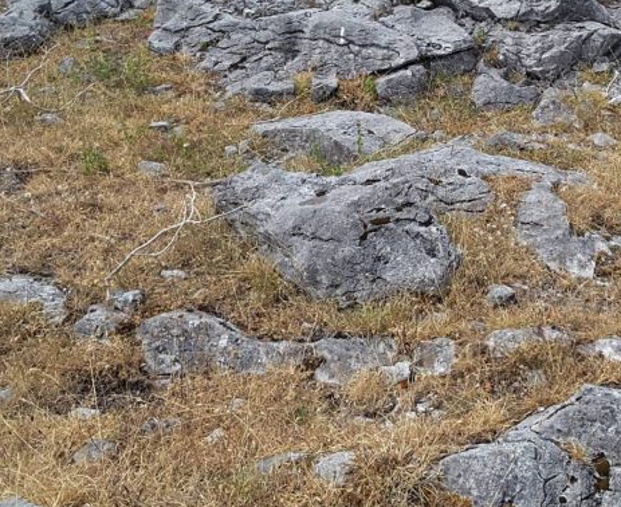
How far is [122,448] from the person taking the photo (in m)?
3.50

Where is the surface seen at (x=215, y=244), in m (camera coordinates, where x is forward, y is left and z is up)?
(4.73, 0.48, 0.05)

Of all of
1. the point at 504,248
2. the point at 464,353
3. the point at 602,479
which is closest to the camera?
the point at 602,479

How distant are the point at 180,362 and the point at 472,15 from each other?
4.39 m

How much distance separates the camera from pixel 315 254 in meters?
4.29

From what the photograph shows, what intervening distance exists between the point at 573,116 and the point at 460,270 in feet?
7.13

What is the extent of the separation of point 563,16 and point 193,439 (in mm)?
4873

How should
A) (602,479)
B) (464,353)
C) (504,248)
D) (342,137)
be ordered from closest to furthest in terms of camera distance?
(602,479) < (464,353) < (504,248) < (342,137)

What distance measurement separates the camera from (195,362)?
3.98m

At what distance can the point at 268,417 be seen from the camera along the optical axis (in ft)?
11.6

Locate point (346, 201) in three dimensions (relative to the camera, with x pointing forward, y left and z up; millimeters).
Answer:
(4460, -185, 259)

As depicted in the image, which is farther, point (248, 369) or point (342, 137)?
point (342, 137)

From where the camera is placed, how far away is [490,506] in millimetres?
2920

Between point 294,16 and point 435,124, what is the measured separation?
189 centimetres

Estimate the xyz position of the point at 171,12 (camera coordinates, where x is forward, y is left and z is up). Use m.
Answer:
(7.72, 1.18, 2.07)

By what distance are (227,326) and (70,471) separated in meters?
1.04

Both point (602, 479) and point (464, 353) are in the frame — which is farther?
point (464, 353)

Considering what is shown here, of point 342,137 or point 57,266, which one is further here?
point 342,137

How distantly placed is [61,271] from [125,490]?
5.71 feet

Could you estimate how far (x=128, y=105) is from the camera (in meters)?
6.41

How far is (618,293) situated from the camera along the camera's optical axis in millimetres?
4080

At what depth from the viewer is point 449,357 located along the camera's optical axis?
3.78 metres

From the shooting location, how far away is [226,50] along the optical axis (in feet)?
23.2
